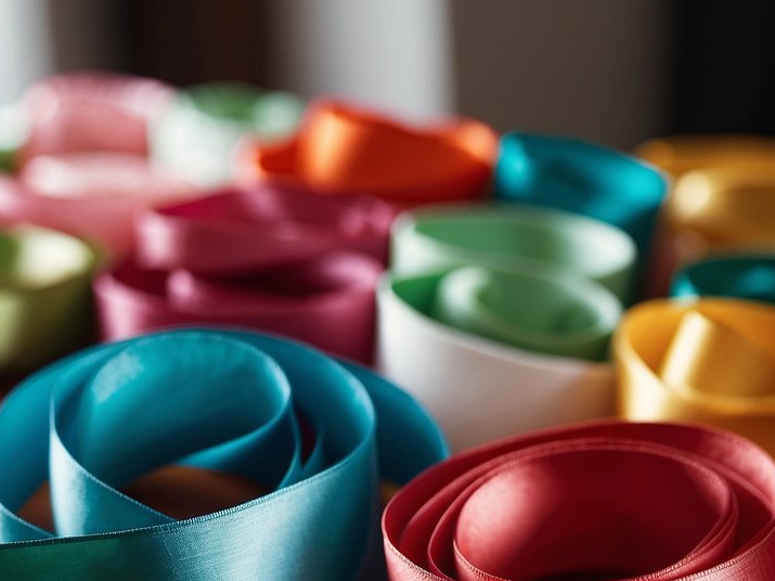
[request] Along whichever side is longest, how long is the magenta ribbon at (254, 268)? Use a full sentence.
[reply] In the real world, the longest dimension of the magenta ribbon at (254, 268) is about 7.9 cm.
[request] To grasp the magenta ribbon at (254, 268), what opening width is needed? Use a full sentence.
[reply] The width across the magenta ribbon at (254, 268) works out to 3.8 cm.
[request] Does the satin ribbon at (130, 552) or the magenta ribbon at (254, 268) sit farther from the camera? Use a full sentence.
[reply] Looking at the satin ribbon at (130, 552) and the magenta ribbon at (254, 268), the one further back is the magenta ribbon.
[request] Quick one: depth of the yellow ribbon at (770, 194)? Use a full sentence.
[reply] The yellow ribbon at (770, 194) is at a depth of 58.7 cm.
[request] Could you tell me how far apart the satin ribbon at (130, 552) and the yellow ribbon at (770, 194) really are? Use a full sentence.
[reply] From the satin ribbon at (130, 552) to the yellow ribbon at (770, 194) it is 27.6 cm.
